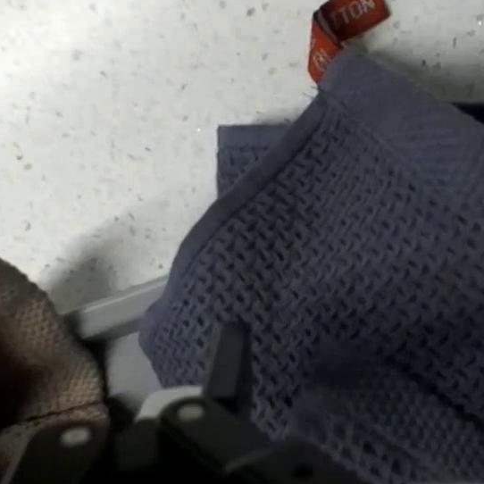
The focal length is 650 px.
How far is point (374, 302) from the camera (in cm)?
16.5
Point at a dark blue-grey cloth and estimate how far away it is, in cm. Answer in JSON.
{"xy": [397, 250], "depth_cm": 16.2}
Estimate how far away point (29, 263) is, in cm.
25.7
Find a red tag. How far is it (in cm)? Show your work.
Location: (355, 12)
Edges: (320, 6), (351, 40)
Size in pixels = √((351 - 320)² + (40 - 6)²) = 46 px
True size ≈ 1.4 cm
Depth = focal length · true size / size in pixels = 650 · 1.4 / 46 = 19.8 cm
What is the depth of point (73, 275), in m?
0.256
